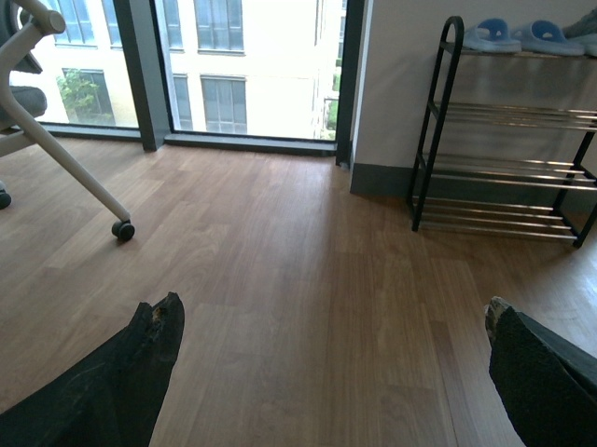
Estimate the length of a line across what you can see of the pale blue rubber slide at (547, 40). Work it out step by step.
Actual span ≈ 7.4 cm
Endpoints: (546, 53), (550, 23)
Apparent span = √((550 − 546)² + (53 − 23)²) = 30 px
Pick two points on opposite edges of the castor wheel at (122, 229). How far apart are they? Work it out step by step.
Actual span ≈ 6.0 cm
Endpoints: (115, 222), (131, 238)
Apparent span = √((131 − 115)² + (238 − 222)²) = 23 px
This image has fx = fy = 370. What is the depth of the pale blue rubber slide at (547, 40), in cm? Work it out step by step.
Distance = focal length × actual span ÷ apparent span = 370 × 7.4 ÷ 30 = 91.3 cm
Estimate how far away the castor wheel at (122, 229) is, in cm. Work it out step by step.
Distance = focal length × actual span ÷ apparent span = 370 × 6.0 ÷ 23 = 96.5 cm
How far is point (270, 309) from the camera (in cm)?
83.9
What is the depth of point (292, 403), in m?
0.66
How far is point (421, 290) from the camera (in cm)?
89.2
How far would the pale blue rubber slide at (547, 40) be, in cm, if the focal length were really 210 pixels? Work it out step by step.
Distance = focal length × actual span ÷ apparent span = 210 × 7.4 ÷ 30 = 51.8 cm
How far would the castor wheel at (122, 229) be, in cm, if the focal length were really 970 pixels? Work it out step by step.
Distance = focal length × actual span ÷ apparent span = 970 × 6.0 ÷ 23 = 253.0 cm
